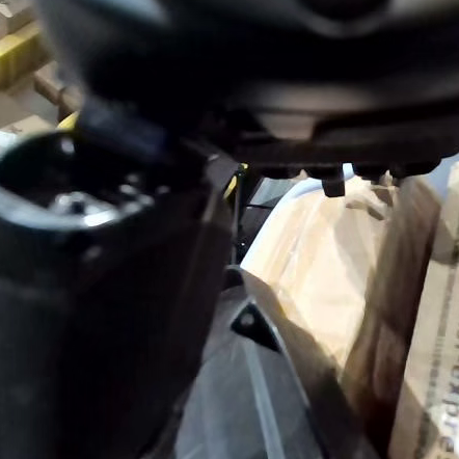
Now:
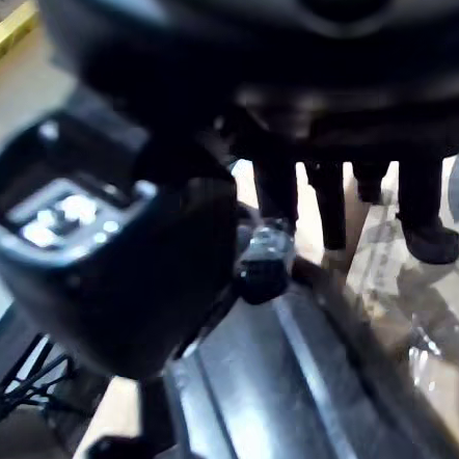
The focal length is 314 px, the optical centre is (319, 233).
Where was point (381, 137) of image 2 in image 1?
on the gripper
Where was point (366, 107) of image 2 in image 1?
on the gripper
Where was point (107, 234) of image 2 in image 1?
moved
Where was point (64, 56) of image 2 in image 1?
on the gripper
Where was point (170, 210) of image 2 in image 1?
on the gripper
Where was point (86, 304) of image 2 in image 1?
on the gripper
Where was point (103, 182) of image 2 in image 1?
on the gripper
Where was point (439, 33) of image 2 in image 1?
on the gripper
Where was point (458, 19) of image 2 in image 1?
on the gripper
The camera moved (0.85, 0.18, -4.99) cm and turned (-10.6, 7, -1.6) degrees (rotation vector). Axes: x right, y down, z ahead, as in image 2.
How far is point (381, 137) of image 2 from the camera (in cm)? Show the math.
Same point in image 1: it moves with the camera, so can't triangulate
Depth by eye: about 6.3 cm
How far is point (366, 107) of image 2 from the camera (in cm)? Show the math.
Same point in image 1: it moves with the camera, so can't triangulate
Depth by eye: about 5.5 cm
